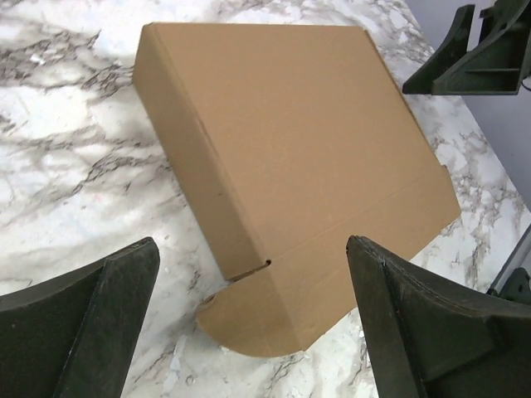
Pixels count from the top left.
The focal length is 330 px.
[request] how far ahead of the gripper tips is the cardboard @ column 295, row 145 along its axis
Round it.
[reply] 0.11m
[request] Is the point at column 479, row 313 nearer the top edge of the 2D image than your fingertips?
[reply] no
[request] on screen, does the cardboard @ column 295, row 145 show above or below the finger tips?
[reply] above
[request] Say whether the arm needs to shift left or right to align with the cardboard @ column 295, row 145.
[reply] right
